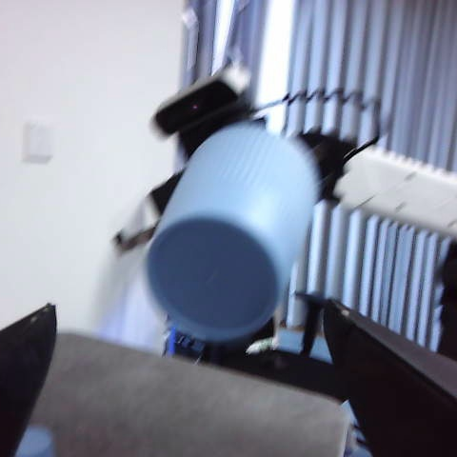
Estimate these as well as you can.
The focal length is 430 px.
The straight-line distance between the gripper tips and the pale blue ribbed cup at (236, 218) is 6.1 centimeters.
